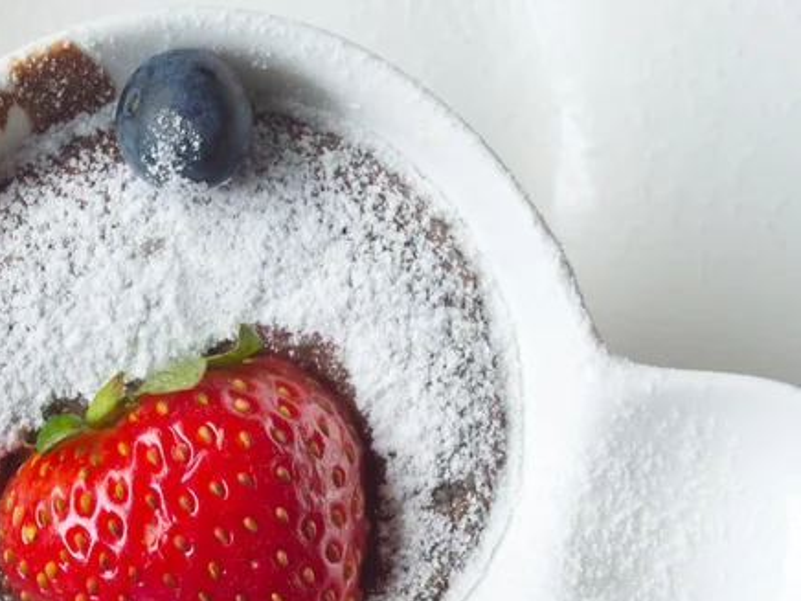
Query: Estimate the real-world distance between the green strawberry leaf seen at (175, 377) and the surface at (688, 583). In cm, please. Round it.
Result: 6
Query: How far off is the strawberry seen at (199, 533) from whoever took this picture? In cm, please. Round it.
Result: 20
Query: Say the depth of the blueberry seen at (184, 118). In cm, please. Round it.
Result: 20
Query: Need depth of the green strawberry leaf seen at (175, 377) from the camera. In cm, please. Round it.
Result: 20
